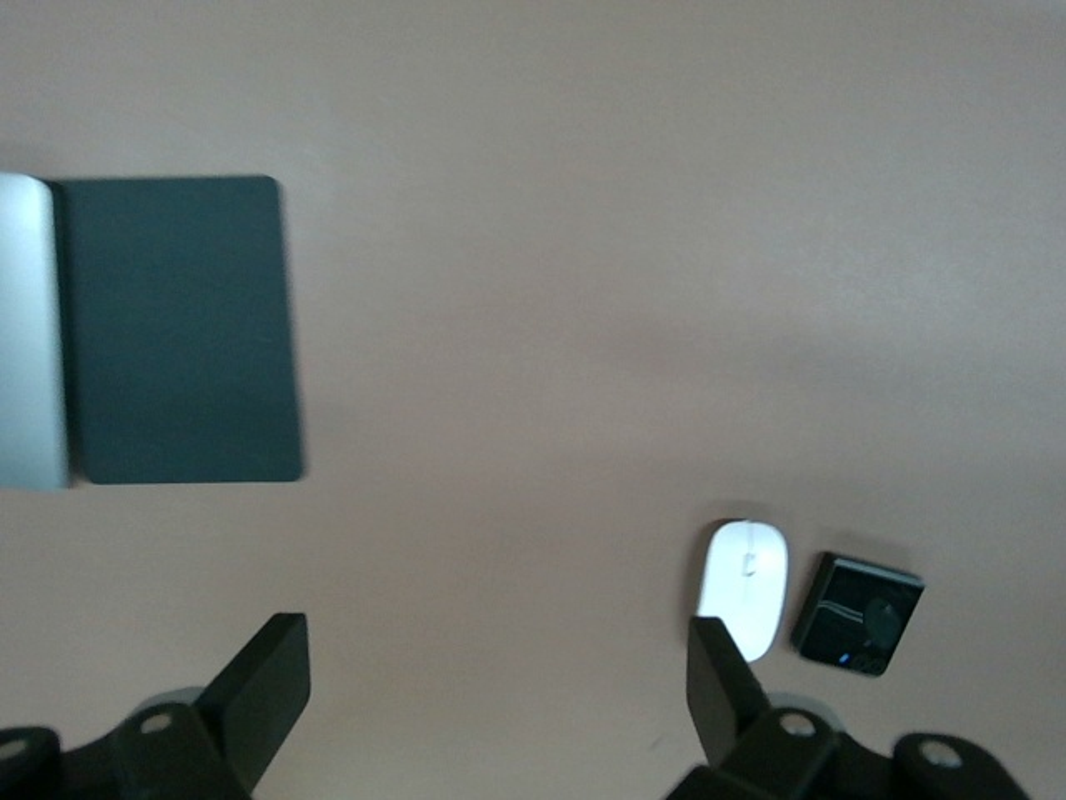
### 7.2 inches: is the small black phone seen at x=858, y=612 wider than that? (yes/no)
No.

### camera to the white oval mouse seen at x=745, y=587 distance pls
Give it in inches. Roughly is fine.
18 inches.

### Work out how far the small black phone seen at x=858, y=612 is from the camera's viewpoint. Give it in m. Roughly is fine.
0.48 metres.

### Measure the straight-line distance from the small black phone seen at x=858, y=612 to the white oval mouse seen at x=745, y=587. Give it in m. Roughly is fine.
0.10 metres.

